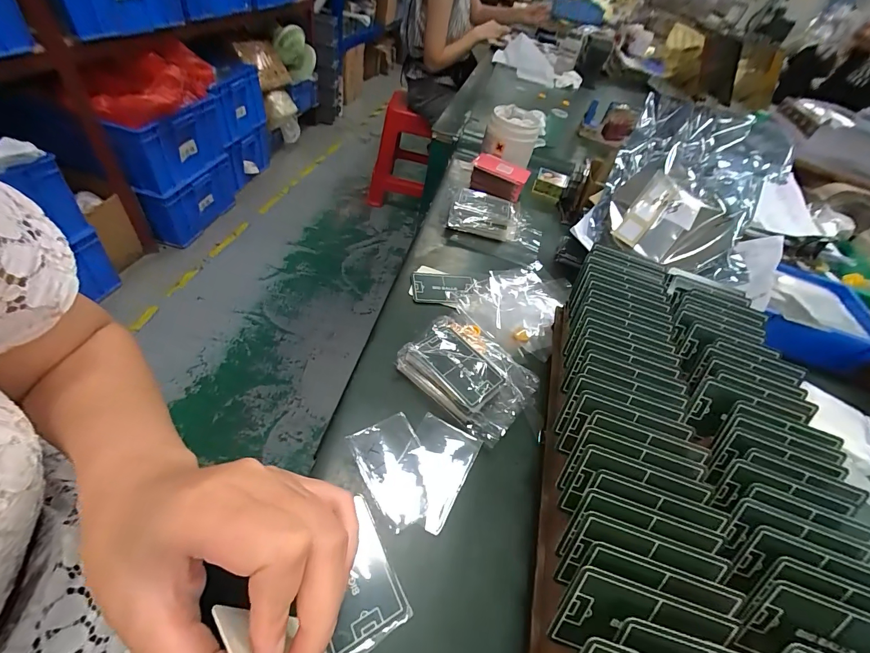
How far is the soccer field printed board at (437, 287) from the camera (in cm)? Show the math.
Edges: (410, 277), (473, 282)
Actual size ~ 8.1 cm
Size in the image = sqrt((473 - 410)**2 + (282 - 277)**2) = 63 px
Focal length ~ 370 px
Depth = focal length * actual size / size in the image = 370 * 8.1 / 63 = 47.6 cm
